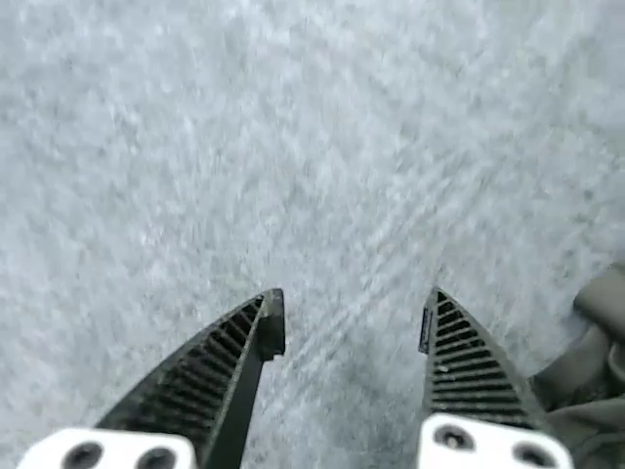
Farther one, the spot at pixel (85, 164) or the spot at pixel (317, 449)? spot at pixel (85, 164)
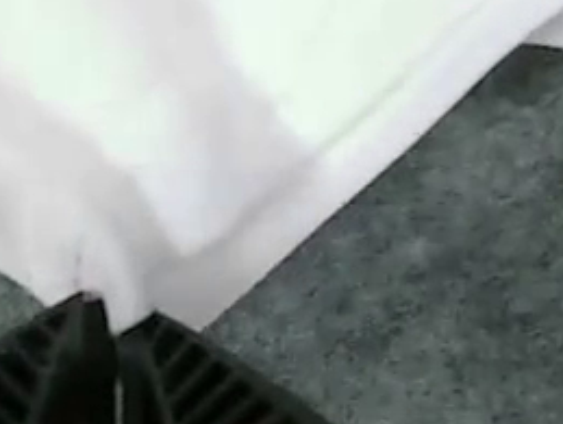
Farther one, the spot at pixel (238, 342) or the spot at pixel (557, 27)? spot at pixel (238, 342)
